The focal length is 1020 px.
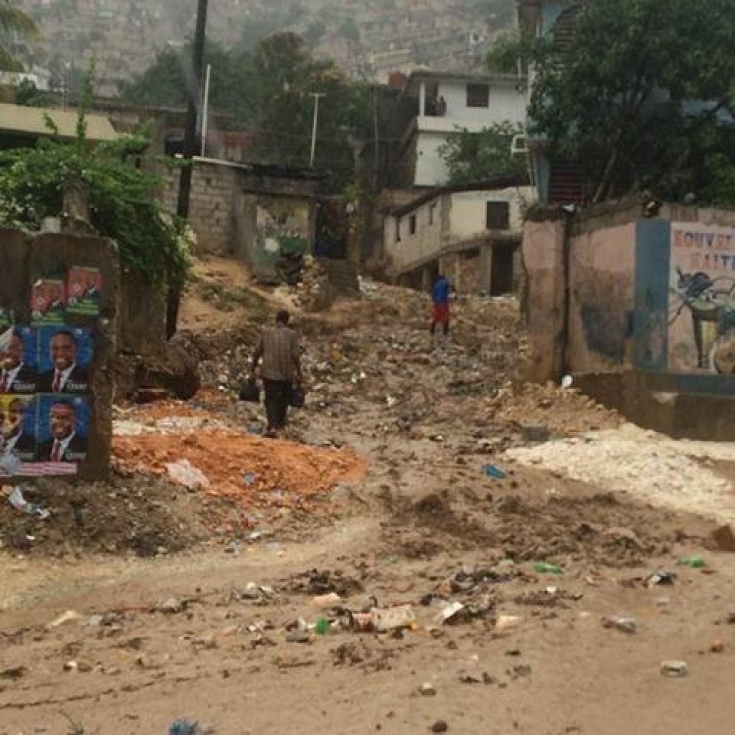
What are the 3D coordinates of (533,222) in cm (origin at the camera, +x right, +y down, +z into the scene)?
(234, -204, 1429)

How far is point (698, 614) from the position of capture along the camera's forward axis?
5.51 metres

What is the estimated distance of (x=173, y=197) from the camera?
92.6 feet

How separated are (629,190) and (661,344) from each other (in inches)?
407

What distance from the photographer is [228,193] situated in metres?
28.9

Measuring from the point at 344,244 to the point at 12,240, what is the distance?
24824 millimetres

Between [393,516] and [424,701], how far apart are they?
4.22 metres

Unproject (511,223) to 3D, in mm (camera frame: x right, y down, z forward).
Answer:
(4984, -4962, 35125)

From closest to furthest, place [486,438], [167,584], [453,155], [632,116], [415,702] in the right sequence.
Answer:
1. [415,702]
2. [167,584]
3. [486,438]
4. [632,116]
5. [453,155]

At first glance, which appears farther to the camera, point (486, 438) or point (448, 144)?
point (448, 144)

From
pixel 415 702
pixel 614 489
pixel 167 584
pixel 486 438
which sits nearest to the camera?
pixel 415 702

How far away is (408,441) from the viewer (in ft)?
39.5

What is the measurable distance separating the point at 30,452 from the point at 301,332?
49.7 ft

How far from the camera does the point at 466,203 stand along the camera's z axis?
35.5 m

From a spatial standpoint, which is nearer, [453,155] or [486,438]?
[486,438]

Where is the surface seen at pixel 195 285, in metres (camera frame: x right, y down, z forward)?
(-3.92, -1.88, 23.14)

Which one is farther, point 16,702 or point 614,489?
point 614,489

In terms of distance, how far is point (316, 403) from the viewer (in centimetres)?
1608

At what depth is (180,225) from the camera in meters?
13.7

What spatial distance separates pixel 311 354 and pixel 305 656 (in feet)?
51.1

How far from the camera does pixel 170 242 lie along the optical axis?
41.3 feet

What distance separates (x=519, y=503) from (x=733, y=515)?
6.18 feet

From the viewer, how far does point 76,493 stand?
716 centimetres
